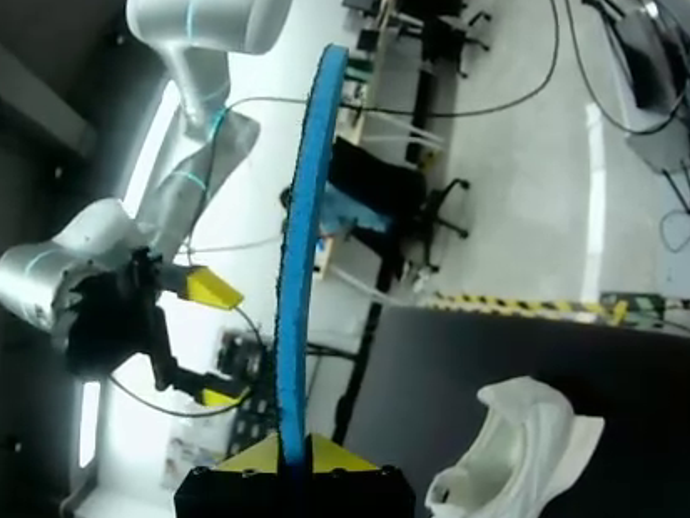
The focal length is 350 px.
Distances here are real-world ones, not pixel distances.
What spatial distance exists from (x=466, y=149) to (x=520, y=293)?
1327 millimetres

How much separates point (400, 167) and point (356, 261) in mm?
1141

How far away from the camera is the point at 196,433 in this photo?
2.611 m

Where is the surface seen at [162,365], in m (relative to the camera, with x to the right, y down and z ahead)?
(-0.167, 0.096, 0.284)

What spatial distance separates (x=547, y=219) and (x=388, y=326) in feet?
3.431

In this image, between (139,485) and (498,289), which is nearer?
(498,289)

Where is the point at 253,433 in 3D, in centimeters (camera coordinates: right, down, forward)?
(-74.1, 144.8, 260.5)

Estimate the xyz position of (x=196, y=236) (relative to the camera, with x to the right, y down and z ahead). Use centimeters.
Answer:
(-137.0, -23.3, 307.7)

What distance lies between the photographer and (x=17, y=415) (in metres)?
2.010

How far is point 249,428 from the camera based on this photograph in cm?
261.2

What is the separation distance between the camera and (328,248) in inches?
105.47

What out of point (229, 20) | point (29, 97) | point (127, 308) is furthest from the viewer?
point (29, 97)

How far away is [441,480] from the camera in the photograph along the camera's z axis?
26.1 cm

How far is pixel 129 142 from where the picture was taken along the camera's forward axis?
104.69 inches

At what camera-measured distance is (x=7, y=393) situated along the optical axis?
1.893 m

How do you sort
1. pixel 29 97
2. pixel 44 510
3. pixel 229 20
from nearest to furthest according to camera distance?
pixel 229 20 → pixel 29 97 → pixel 44 510

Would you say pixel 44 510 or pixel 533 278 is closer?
pixel 533 278

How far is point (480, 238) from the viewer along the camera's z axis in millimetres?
2004

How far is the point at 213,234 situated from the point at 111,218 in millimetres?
2897

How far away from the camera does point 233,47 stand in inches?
13.06

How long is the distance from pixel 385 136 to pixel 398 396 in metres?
2.865

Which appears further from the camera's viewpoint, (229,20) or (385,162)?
(385,162)

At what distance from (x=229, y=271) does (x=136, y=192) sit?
44.34 inches
